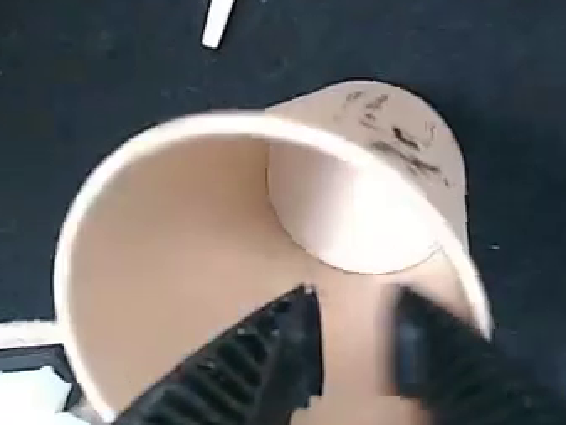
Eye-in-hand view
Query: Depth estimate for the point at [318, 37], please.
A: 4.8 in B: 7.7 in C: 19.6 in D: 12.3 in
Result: B
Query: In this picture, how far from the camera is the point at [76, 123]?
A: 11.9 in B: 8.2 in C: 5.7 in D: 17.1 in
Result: B
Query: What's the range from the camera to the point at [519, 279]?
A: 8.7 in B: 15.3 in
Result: A
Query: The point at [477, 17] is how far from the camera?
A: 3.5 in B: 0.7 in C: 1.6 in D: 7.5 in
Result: D
